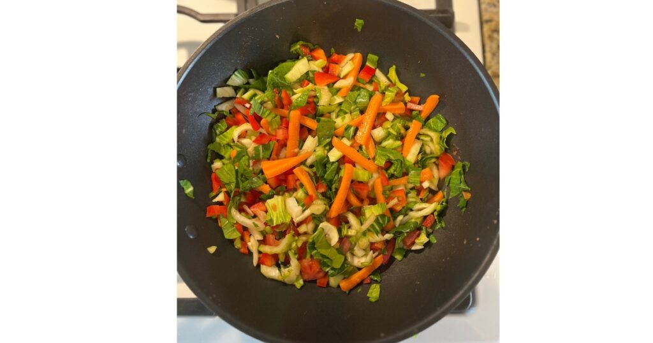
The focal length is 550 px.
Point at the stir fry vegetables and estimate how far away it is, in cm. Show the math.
Pixel: (330, 167)
Opposite edges: (212, 140), (467, 201)
Span in the image = sqrt((467 - 212)^2 + (201 - 140)^2) = 262 px
Actual span: about 26.0 cm
Distance = focal length * actual span / span in the image = 550 * 26.0 / 262 = 54.6 cm
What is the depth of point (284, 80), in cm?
56.6
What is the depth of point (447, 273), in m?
0.519
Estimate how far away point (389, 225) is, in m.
0.544
